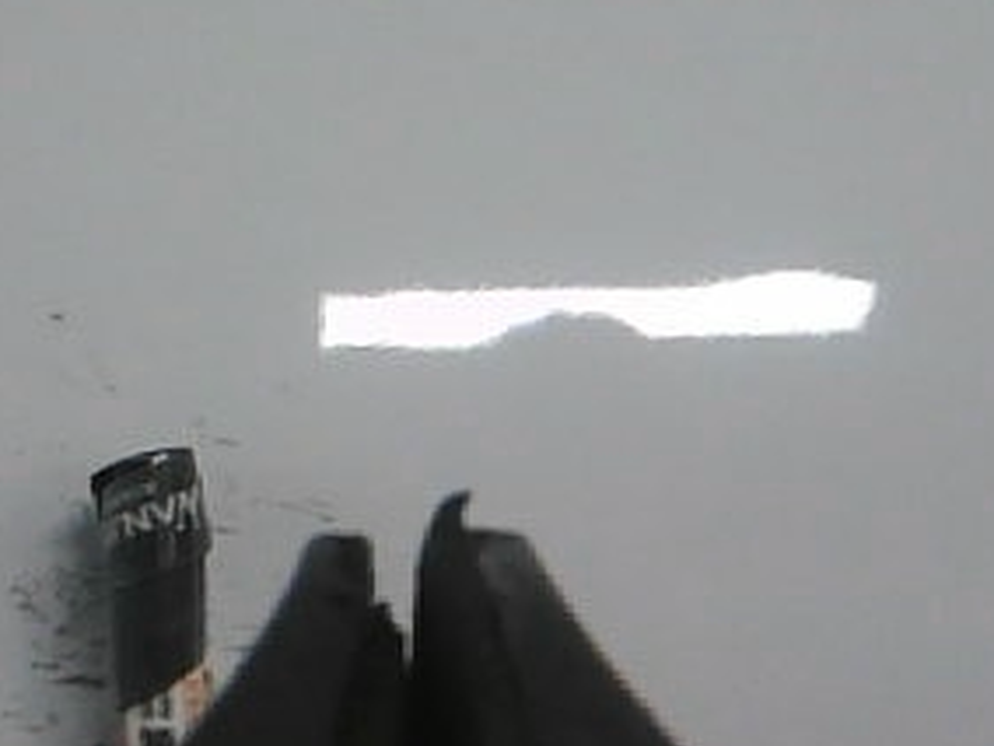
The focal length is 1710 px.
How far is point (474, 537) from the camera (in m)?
0.11
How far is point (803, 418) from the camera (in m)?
0.37
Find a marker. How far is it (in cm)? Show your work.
Position in the image: (155, 527)
Edges: (112, 623), (203, 617)
Apparent span = √((203 − 112)² + (623 − 617)²) = 91 px
True span ≈ 1.7 cm
Depth = focal length × true span / apparent span = 1710 × 1.7 / 91 = 31.9 cm
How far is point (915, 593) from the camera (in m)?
0.37
